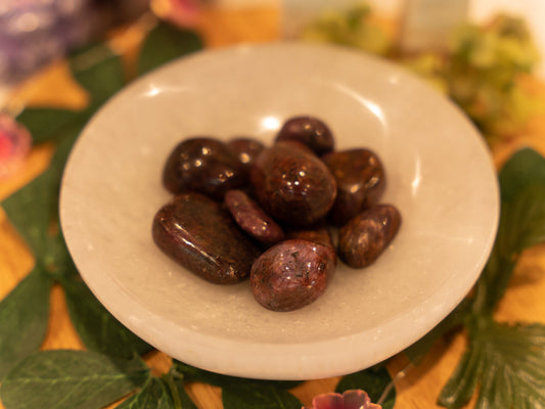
Prompt: Estimate the actual length of the dark red tumbled stone at (203, 238). (in centimetres) A rough figure will do.
Response: 3 centimeters

Prompt: I'm wondering how far the green leaf at (224, 378) is from the dark red tumbled stone at (203, 238). (in centimetres) A rough figure will do.
Response: 4 centimeters

Prompt: Does a 4 centimeters opening suffice to grasp the dark red tumbled stone at (203, 238) across its width? (Y/N)
Response: Y

Prompt: Tell me how far into the scene the green leaf at (224, 378) sits, measured from the camera. (in centimetres) A rough figure will do.
Response: 22 centimeters

